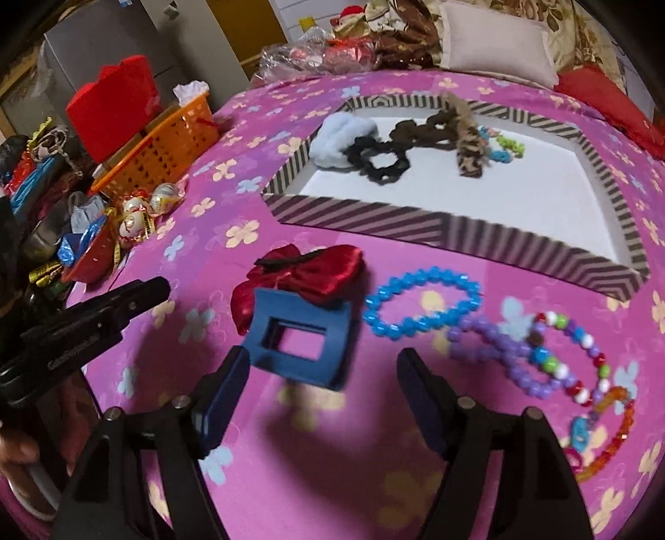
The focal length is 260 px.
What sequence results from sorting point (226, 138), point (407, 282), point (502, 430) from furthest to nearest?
1. point (226, 138)
2. point (407, 282)
3. point (502, 430)

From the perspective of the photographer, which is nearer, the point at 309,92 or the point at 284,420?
the point at 284,420

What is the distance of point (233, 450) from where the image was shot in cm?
13.3

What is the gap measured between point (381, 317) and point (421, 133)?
204 millimetres

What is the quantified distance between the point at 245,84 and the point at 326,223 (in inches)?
57.34

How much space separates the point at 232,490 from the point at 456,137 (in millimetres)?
356

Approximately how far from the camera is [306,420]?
0.13 meters

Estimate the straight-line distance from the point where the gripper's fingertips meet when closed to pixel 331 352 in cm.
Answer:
0.4

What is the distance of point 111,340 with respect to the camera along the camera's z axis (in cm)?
9.3

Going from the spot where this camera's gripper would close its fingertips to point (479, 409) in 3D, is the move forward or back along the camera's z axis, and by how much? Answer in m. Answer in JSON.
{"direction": "back", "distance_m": 0.065}

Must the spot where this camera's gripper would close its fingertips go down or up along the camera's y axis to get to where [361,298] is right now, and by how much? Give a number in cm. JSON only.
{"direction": "up", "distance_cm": 2.7}

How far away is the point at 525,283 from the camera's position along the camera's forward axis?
13.0cm

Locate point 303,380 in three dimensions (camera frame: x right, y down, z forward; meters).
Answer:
(-0.009, 0.049, 0.123)

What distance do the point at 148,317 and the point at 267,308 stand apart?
0.572 feet

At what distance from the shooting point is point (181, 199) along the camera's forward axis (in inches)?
13.43

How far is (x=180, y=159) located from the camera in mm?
413

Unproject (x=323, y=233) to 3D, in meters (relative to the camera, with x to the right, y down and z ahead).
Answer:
(0.002, -0.042, 0.206)

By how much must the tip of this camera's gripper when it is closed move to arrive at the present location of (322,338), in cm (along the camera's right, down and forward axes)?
(0.0, -0.2, 3.0)

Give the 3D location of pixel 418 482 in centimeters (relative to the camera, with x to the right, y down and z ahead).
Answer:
(5.1, 10.4, 9.6)

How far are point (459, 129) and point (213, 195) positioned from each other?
0.31 m

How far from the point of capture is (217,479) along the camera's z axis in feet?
0.40

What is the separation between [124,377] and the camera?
19.5cm

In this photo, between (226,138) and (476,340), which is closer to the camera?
(476,340)

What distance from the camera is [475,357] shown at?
0.387 feet

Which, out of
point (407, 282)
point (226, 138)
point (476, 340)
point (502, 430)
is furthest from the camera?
point (226, 138)

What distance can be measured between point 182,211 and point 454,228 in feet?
1.16

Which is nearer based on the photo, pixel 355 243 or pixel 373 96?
pixel 355 243
